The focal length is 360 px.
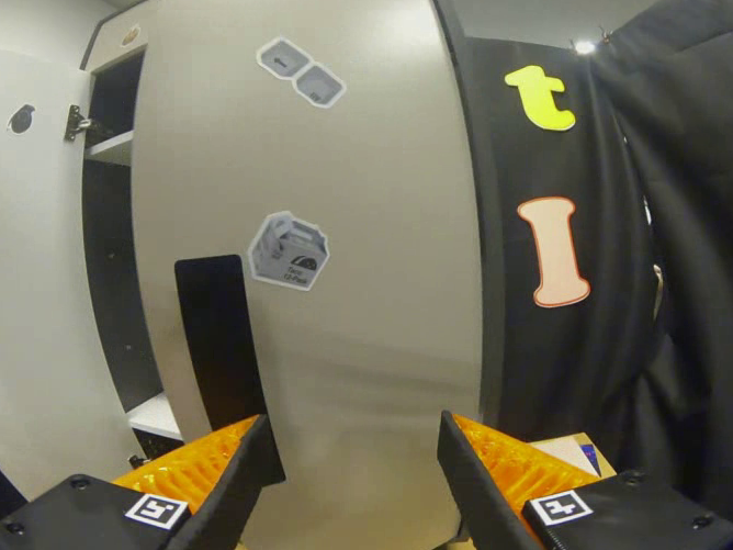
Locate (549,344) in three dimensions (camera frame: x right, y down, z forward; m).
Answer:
(0.475, 0.203, 0.798)

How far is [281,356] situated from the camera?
294 millimetres

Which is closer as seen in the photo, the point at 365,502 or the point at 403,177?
the point at 403,177

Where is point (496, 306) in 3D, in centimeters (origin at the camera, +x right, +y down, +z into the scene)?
(11.5, 3.2, 29.0)

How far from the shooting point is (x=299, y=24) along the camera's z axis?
25.5cm

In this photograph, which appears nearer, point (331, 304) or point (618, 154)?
point (331, 304)

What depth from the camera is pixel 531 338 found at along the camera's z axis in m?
0.794

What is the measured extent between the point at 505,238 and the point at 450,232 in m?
0.582

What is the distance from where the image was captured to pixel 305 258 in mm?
283

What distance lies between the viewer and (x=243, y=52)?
259mm

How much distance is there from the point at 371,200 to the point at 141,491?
0.264 metres

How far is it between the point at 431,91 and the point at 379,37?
0.277 ft

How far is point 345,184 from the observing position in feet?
0.905

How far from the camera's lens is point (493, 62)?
810 mm

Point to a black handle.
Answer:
[218, 336]

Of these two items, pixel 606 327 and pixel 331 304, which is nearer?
pixel 331 304

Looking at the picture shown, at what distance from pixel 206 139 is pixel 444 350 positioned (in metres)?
0.304

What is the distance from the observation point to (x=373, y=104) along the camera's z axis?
0.267 meters
